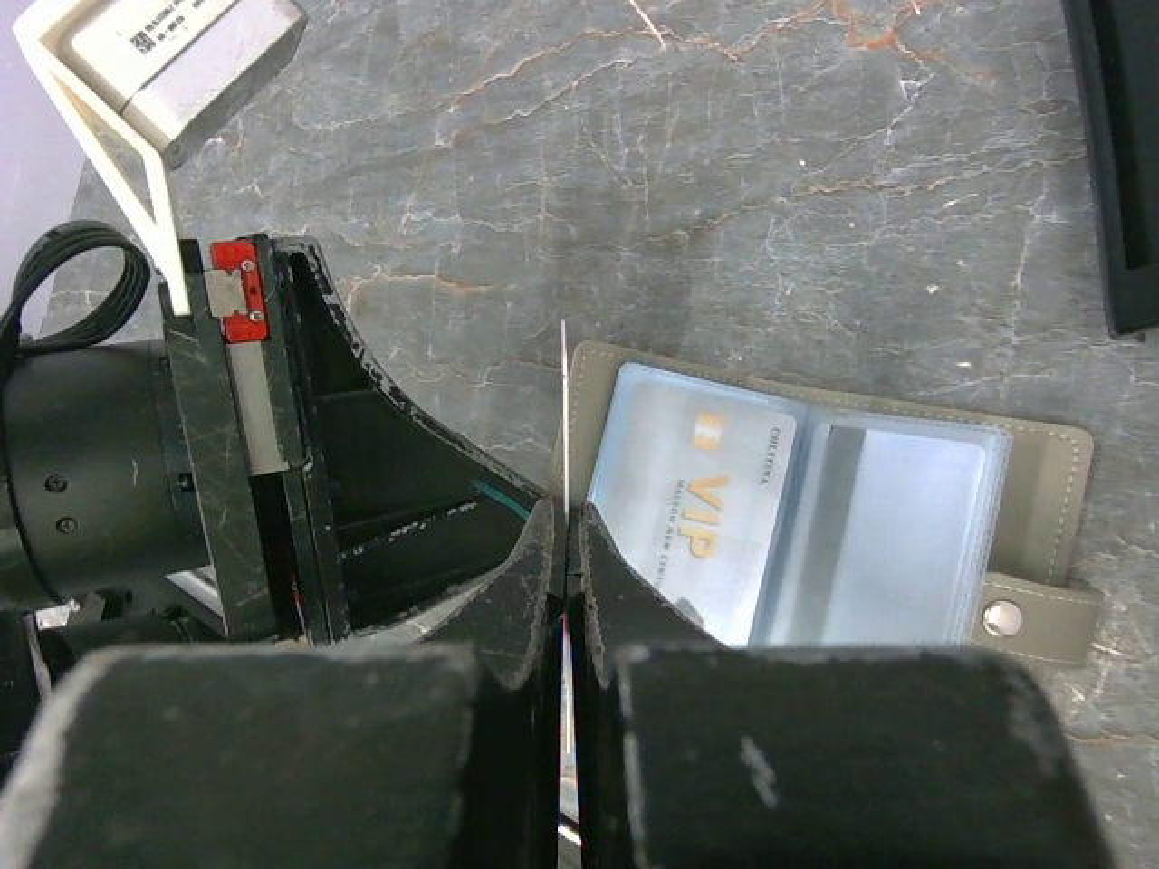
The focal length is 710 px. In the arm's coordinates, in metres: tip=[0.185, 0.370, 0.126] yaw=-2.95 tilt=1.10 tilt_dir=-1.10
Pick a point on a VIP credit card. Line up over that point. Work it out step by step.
VIP credit card: at (694, 457)
Going straight down, the gripper lands at: (702, 526)
Offset right in the image ≈ -0.001 m
Offset up in the image ≈ 0.022 m
Image right, in the arm's axes = (cos(yaw), sin(yaw)) = (cos(-2.95), sin(-2.95)) = (-0.982, -0.190)
Image up, in the arm's axes = (-sin(yaw), cos(yaw)) = (0.190, -0.982)
Move = offset right · image right + offset up · image up = -0.001 · (-0.982, -0.190) + 0.022 · (0.190, -0.982) = (0.005, -0.021) m
Goal = tip + move = (0.185, 0.370) + (0.005, -0.021) = (0.190, 0.349) m
Distance to move = √(0.005² + (-0.021)²) = 0.022 m
Lined up to begin with (within 0.02 m)? 0.022 ≥ 0.02, so no
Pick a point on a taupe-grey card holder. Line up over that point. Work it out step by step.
Taupe-grey card holder: at (1040, 620)
Going straight down, the gripper lands at: (702, 526)
Offset right in the image ≈ 0.091 m
Offset up in the image ≈ -0.028 m
Image right, in the arm's axes = (cos(yaw), sin(yaw)) = (cos(-2.95), sin(-2.95)) = (-0.982, -0.190)
Image up, in the arm's axes = (-sin(yaw), cos(yaw)) = (0.190, -0.982)
Move = offset right · image right + offset up · image up = 0.091 · (-0.982, -0.190) + (-0.028) · (0.190, -0.982) = (-0.095, 0.010) m
Goal = tip + move = (0.185, 0.370) + (-0.095, 0.010) = (0.090, 0.380) m
Distance to move = √((-0.095)² + 0.010²) = 0.096 m
Lined up to begin with (within 0.02 m)? 0.096 ≥ 0.02, so no
